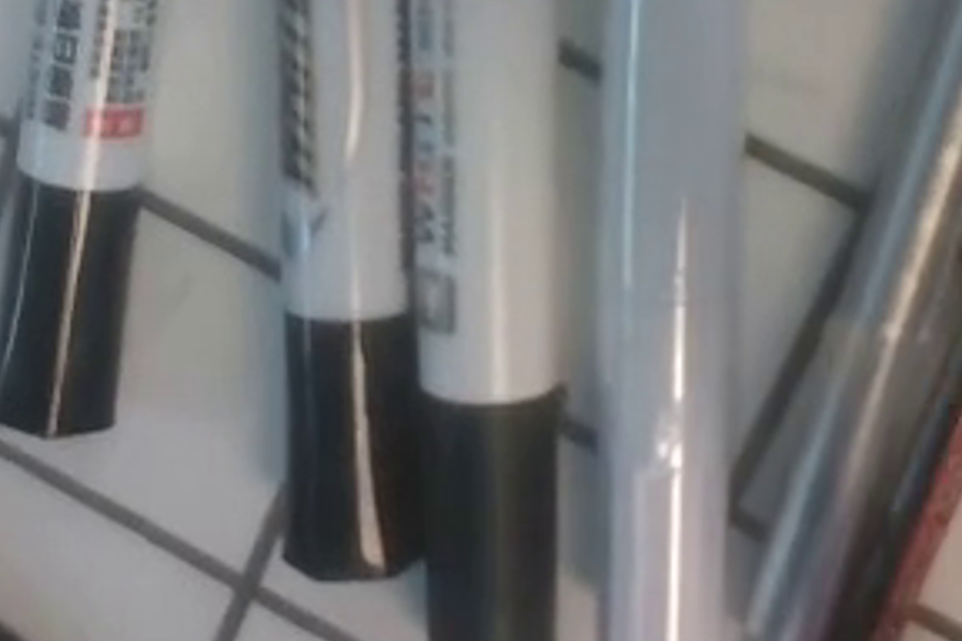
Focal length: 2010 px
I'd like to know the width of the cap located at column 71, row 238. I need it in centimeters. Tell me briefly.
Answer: Somewhere near 1.4 cm.
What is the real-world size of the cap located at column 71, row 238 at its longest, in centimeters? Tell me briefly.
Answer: Maybe 3.1 cm.
